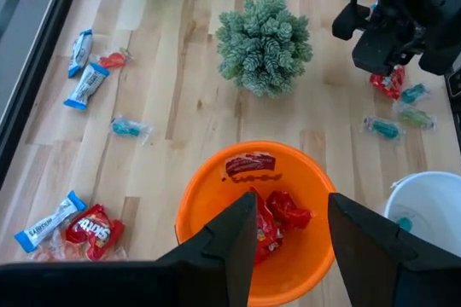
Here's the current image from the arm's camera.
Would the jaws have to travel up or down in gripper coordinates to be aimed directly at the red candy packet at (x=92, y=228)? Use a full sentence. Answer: To aim directly at the red candy packet at (x=92, y=228), the end effector must shift, in its own frame, down.
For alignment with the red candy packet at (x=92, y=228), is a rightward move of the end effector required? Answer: no
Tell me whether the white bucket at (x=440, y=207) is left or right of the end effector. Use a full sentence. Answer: With respect to the fingers, the white bucket at (x=440, y=207) is located on the right.
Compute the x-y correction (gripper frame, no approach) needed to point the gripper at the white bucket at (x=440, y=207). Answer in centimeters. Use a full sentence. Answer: In gripper coordinates, pointing the fingers straight at the white bucket at (x=440, y=207) calls for a shift of 22.4 centimeters right and 14.0 centimeters down.
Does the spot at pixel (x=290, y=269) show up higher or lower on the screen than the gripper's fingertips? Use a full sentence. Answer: The spot at pixel (x=290, y=269) is lower in the 2D image.
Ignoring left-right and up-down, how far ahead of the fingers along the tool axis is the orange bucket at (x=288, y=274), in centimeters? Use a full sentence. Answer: Along where the gripper points, the separation between its tips and the orange bucket at (x=288, y=274) is 14.6 centimeters.
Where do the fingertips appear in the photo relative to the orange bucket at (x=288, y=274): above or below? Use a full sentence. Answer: In the photo, the fingertips are above the orange bucket at (x=288, y=274).
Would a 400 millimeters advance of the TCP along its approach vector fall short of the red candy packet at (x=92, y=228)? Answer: no
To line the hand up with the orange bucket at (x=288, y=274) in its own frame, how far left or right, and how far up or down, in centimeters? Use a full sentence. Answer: To center the orange bucket at (x=288, y=274) on the tool axis, the gripper moves 1.1 centimeters right and 17.2 centimeters down.
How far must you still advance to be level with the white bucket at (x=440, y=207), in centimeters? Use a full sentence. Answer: The forward distance from the fingertips along the tool axis to the white bucket at (x=440, y=207) is 23.5 centimeters.
